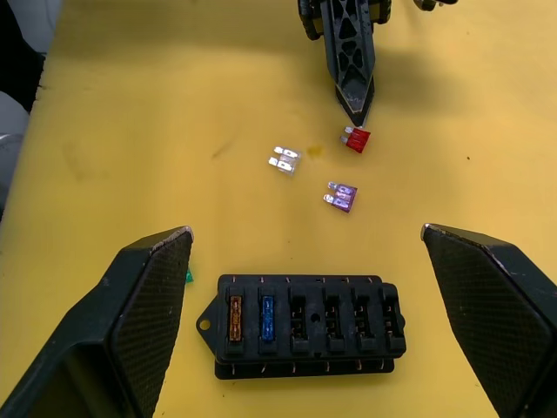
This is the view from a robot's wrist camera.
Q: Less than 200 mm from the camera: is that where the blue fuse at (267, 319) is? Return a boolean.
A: true
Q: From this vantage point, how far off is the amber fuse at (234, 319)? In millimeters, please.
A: 154 mm
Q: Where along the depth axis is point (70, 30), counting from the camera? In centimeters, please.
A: 23.3 cm
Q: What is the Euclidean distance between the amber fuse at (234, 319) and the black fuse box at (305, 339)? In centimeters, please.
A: 3.4 cm
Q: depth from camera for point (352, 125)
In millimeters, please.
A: 246 mm
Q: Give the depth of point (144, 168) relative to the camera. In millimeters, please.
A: 203 mm
